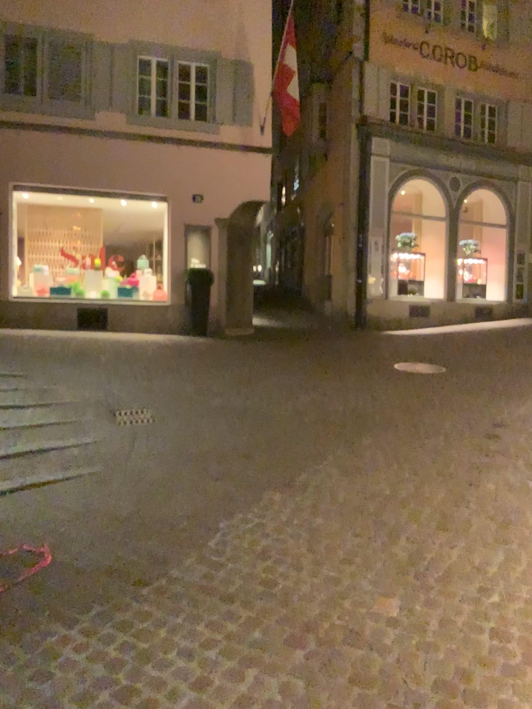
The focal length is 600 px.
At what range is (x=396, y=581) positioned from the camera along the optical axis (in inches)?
115

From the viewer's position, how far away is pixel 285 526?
11.7 feet

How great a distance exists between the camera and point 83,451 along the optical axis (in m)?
4.74

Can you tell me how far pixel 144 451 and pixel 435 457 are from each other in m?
2.31

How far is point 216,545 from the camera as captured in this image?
3.32 meters

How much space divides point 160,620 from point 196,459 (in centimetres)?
204

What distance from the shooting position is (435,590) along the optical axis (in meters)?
2.85

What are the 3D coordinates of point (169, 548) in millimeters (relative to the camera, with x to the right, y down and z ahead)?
(-528, 1112, 3281)

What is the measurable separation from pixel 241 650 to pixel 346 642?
1.44ft

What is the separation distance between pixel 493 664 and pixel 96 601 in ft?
5.70

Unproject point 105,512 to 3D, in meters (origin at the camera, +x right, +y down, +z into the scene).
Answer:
(-0.99, 1.03, 3.71)

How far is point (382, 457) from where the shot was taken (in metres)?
4.74

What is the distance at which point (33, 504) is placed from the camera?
379 centimetres

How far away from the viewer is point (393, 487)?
4.14m

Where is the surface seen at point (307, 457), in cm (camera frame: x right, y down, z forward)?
(34, 88, 475)

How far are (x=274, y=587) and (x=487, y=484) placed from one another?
1.96m

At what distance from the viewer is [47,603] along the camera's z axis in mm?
2760
